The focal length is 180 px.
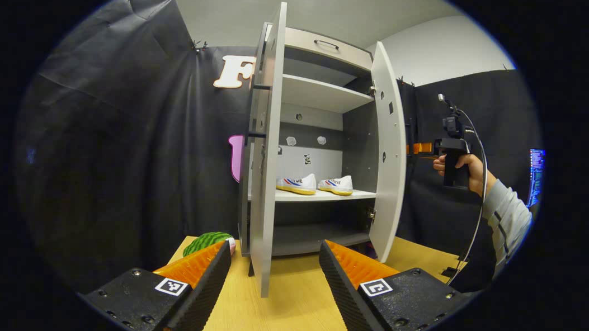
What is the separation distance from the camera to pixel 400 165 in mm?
460

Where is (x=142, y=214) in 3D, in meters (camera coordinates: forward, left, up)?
(0.486, 0.589, -0.225)

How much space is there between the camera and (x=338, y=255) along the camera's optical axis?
0.411 ft

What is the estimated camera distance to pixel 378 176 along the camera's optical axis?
622mm

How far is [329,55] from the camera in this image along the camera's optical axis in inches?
22.51

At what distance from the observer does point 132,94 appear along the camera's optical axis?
35.8 cm

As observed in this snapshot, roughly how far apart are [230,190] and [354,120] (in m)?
0.750

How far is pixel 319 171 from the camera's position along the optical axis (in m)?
0.858

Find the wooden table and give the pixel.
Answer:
(282,308)

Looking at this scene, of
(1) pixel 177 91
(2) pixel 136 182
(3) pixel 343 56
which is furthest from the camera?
(1) pixel 177 91

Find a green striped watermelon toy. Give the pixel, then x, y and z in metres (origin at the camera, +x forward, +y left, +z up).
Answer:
(206, 240), at (0.490, 0.283, -0.283)

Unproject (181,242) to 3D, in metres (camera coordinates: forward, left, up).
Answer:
(0.734, 0.592, -0.477)

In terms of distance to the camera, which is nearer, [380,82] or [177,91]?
[380,82]

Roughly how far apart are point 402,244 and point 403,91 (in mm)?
1311

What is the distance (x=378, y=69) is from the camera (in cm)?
54.8

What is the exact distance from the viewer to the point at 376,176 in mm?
648

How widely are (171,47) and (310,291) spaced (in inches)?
49.11

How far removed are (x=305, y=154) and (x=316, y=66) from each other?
1.516 feet
